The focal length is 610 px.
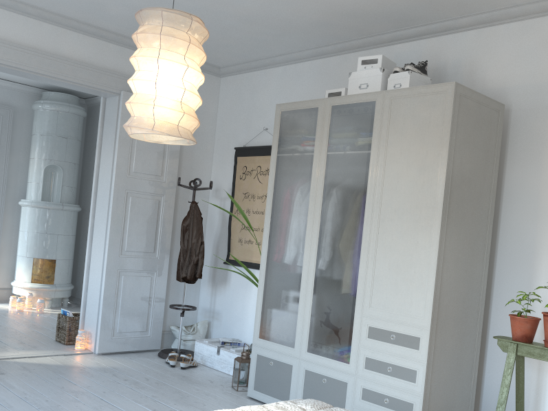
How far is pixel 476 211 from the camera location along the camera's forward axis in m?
3.76

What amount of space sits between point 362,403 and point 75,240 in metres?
5.29

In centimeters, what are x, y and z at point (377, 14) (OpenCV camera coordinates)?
(72, -133, 437)

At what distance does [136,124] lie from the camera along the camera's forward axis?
256cm

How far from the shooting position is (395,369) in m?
3.58

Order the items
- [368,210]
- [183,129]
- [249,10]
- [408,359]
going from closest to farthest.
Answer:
[183,129], [408,359], [368,210], [249,10]

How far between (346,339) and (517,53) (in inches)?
120

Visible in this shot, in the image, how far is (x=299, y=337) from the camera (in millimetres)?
4134

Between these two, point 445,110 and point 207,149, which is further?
point 207,149

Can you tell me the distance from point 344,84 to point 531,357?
8.70 ft

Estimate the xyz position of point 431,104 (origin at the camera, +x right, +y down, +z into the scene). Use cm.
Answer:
(91, -58, 361)

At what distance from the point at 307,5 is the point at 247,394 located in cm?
284

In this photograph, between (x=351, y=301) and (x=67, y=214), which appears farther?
(x=67, y=214)

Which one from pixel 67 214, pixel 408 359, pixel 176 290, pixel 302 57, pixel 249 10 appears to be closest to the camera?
pixel 408 359

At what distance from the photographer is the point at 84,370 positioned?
472cm

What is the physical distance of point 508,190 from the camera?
4.00m

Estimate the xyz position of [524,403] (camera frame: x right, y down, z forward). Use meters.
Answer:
(1.54, 1.22, 3.76)

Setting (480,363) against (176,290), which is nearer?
(480,363)

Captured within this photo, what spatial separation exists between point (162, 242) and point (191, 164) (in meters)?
0.85

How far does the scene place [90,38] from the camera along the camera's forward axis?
206 inches

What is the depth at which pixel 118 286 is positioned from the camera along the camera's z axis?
17.7ft

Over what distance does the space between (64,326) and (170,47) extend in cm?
384

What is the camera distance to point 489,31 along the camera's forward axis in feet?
13.8
